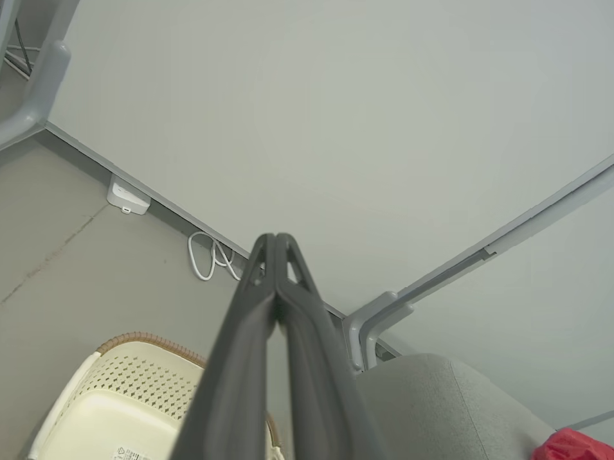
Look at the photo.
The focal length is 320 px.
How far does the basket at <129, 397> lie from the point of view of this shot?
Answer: 46.7 centimeters
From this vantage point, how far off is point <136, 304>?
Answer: 59.2 centimeters
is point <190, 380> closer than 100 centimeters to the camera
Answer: yes
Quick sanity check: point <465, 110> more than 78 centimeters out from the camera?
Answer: no
